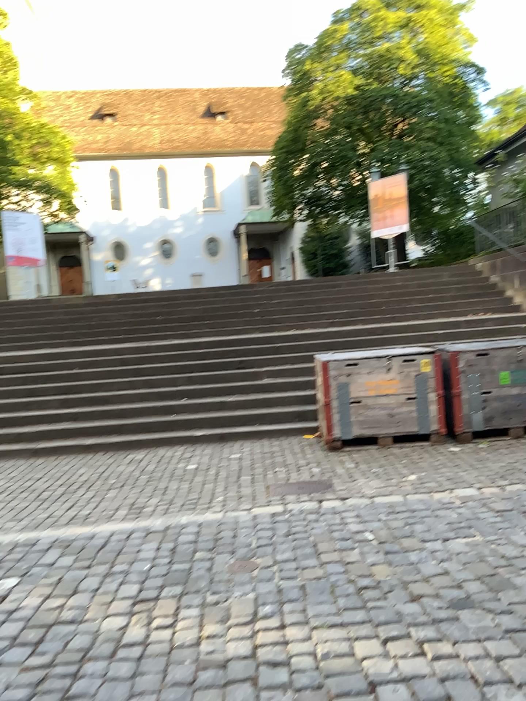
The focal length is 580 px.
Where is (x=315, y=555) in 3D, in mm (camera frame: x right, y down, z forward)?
(322, 1289, 3527)

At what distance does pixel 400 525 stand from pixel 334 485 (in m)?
1.14

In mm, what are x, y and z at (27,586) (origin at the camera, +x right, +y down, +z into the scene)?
(-1354, 1405, 3369)

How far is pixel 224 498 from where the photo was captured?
16.0 feet

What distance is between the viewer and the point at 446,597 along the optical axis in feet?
9.27

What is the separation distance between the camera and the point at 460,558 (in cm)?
327

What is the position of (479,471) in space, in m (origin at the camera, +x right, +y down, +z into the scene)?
(1.82, 1.07, 4.87)

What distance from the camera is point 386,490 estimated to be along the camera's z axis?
4676mm

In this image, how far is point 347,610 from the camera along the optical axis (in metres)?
2.78

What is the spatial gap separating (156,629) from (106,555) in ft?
3.82

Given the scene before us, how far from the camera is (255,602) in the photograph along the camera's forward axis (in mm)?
2957

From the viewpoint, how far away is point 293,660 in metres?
2.36

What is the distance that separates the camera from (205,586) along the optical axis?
3207 mm

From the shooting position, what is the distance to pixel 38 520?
4.58 meters
